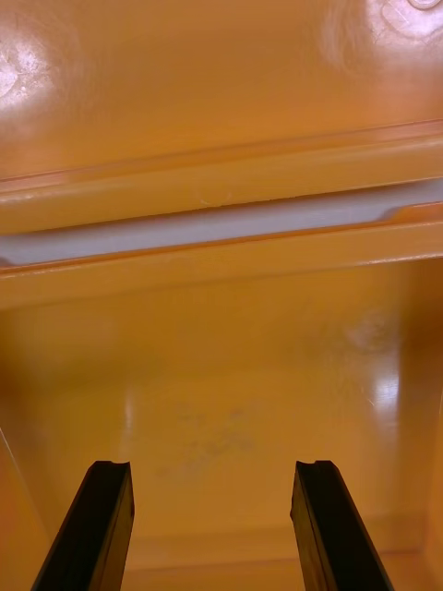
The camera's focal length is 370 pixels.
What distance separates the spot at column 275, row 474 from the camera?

26.5 cm

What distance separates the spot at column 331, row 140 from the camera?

18.4 cm

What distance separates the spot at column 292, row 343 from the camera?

22.6 cm

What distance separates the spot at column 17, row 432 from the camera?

25.1 cm

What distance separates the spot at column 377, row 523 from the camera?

28.4 cm

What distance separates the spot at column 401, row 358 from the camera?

23.0 cm

